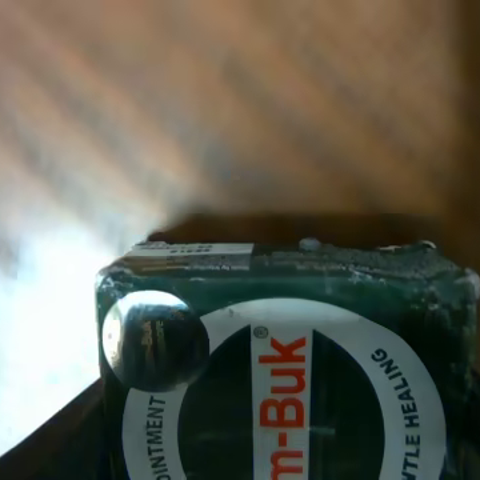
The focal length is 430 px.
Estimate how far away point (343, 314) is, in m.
0.064
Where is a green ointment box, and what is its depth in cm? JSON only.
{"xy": [300, 288], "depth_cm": 6.3}
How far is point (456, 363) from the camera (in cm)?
6.5
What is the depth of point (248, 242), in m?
0.092
